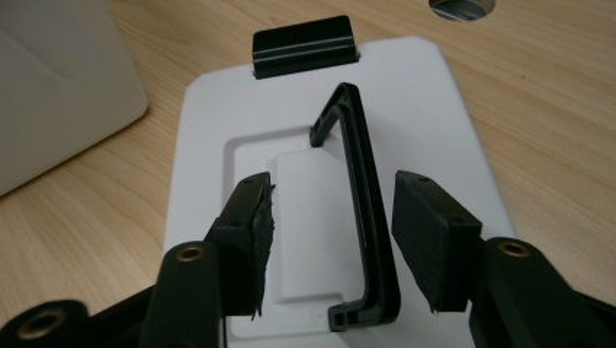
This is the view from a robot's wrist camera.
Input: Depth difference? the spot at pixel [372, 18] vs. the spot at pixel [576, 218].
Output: 0.090m.
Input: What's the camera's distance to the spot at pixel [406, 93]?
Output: 0.189m.
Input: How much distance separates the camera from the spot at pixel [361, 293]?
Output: 0.148m.
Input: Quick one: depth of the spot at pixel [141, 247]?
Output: 0.197m.
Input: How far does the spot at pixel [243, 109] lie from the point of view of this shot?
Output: 0.199m.
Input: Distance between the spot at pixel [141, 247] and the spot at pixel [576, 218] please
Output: 0.249m.
